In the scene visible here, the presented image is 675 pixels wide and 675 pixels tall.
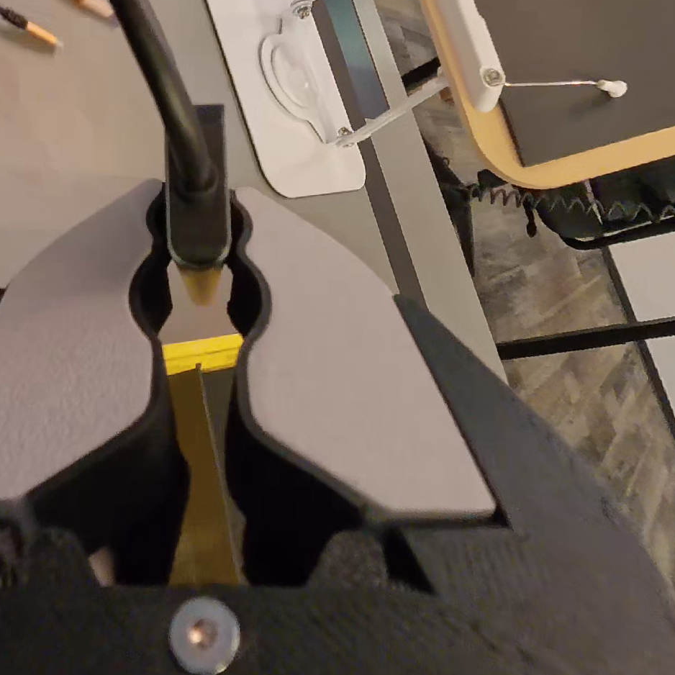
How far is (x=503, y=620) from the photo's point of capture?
0.065 meters

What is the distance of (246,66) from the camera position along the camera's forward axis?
0.461m

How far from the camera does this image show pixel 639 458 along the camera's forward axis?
12.911ft

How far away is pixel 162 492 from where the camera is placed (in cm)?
8.0

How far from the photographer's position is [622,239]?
2.013 meters

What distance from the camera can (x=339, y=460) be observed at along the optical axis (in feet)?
0.241

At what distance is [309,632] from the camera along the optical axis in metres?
0.055

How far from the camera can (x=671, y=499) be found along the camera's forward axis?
4.221 m
